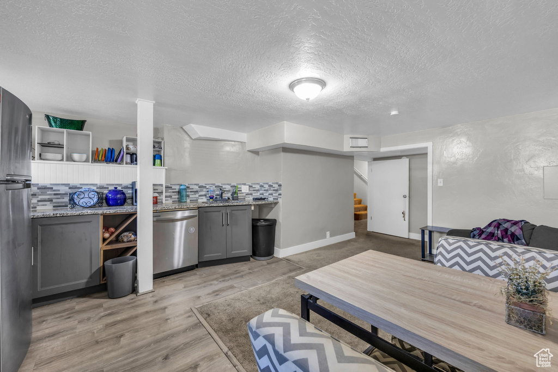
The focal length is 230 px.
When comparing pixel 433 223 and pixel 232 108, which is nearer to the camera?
pixel 232 108

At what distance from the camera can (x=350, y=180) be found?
17.9 ft

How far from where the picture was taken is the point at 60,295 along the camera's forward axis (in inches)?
100

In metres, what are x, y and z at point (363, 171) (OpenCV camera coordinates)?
(3.09, -0.52, 8.45)

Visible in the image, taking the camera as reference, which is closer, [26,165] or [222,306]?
[26,165]

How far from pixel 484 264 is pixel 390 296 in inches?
37.5

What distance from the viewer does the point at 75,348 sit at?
1830 millimetres

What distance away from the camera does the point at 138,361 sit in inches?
66.9

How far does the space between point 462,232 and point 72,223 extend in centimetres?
513

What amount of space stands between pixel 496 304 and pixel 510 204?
3394mm

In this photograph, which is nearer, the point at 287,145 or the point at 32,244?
the point at 32,244

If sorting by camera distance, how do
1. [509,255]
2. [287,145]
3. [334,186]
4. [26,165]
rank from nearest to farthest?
[509,255] < [26,165] < [287,145] < [334,186]

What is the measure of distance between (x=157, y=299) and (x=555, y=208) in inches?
200

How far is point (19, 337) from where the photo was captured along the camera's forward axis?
162cm

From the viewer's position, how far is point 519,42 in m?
1.62

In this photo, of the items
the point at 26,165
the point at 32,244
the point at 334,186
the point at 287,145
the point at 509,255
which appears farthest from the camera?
the point at 334,186

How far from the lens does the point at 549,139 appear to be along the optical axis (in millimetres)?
3059

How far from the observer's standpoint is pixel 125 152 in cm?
352

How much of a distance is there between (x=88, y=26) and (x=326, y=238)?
4617 mm

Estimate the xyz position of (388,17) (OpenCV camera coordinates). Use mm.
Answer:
(669, -1034, 1416)

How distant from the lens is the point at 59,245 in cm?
251

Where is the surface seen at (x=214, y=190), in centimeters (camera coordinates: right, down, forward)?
(-120, 8, 429)

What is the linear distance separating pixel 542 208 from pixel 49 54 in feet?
18.5
